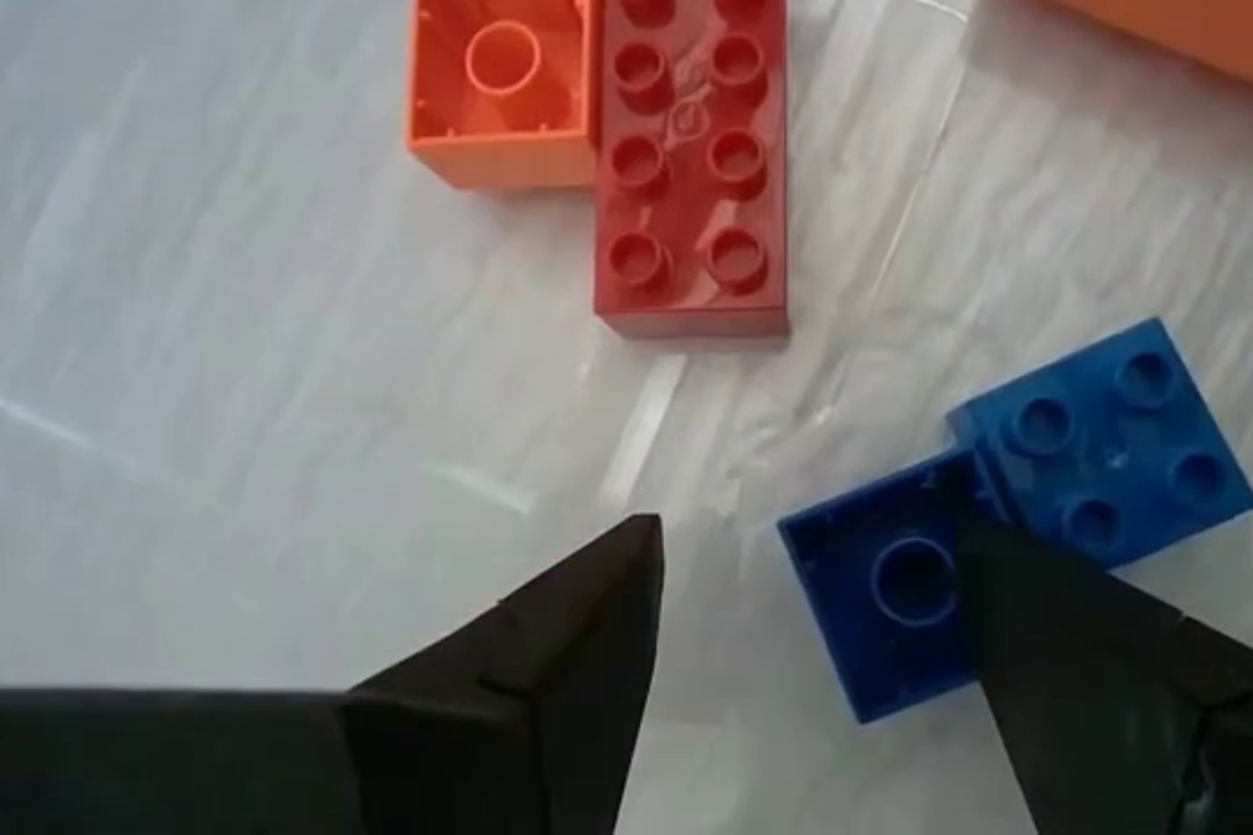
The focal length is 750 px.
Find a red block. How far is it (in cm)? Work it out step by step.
Position in the image: (692, 170)
Opposite edges: (599, 168), (785, 168)
Size in the image = 785 - 599 = 186 px
Physical size ≈ 3.0 cm
Depth = focal length × physical size / size in the image = 750 × 3.0 / 186 = 12.1 cm
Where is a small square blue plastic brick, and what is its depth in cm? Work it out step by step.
Position in the image: (1094, 432)
Opposite edges: (1006, 503), (1208, 409)
Size in the image = √((1208 - 1006)² + (503 - 409)²) = 223 px
Physical size ≈ 3.2 cm
Depth = focal length × physical size / size in the image = 750 × 3.2 / 223 = 10.8 cm
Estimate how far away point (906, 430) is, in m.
0.137
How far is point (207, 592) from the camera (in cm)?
14.9
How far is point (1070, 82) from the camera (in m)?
0.140
